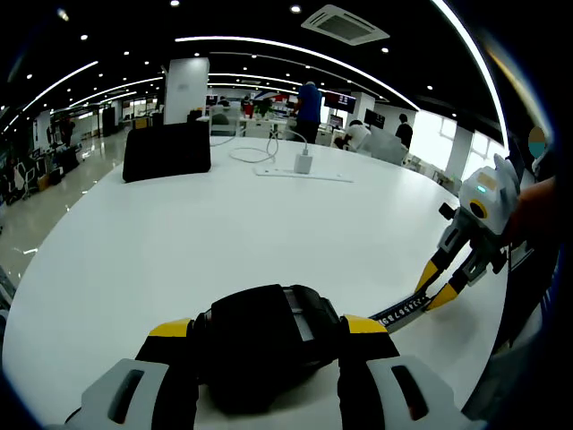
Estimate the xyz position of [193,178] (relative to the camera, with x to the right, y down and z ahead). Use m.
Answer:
(-0.178, -0.108, 0.385)

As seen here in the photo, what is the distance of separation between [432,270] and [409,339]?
0.306ft

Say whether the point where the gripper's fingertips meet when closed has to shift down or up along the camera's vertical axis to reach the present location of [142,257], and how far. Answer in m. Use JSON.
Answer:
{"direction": "up", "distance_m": 0.023}

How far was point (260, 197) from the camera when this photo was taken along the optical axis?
1.137 ft

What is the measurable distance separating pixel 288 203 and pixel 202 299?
0.231 metres

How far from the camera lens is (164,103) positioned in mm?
3910

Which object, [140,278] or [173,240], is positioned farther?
[173,240]

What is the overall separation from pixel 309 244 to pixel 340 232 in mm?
68

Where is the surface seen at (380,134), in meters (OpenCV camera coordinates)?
(0.908, -0.799, 1.319)

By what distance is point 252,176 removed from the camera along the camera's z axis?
0.431 meters

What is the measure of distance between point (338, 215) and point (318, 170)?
0.269 m

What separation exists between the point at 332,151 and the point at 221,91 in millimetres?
6036

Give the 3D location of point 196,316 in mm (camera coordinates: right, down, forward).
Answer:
(-69, 78, 145)

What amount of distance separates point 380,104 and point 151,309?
780.2 centimetres

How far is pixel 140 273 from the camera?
16.6cm

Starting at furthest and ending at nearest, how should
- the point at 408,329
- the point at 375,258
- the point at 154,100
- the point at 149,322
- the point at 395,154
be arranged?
the point at 154,100 > the point at 395,154 > the point at 375,258 > the point at 408,329 > the point at 149,322

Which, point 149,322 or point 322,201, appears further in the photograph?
point 322,201

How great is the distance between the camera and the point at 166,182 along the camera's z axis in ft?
1.175

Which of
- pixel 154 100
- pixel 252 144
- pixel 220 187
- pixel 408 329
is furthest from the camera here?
pixel 154 100

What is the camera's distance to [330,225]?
0.986 ft

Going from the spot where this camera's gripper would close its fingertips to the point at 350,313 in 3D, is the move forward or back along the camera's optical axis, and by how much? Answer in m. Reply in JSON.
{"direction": "forward", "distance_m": 0.052}

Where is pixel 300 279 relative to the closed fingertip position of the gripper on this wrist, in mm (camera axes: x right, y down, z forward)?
(24, -3, 85)

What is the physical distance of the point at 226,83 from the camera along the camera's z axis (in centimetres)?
479.3

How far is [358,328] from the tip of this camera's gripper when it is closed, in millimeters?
52

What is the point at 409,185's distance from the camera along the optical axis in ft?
2.322

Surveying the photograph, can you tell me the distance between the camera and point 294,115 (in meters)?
2.822
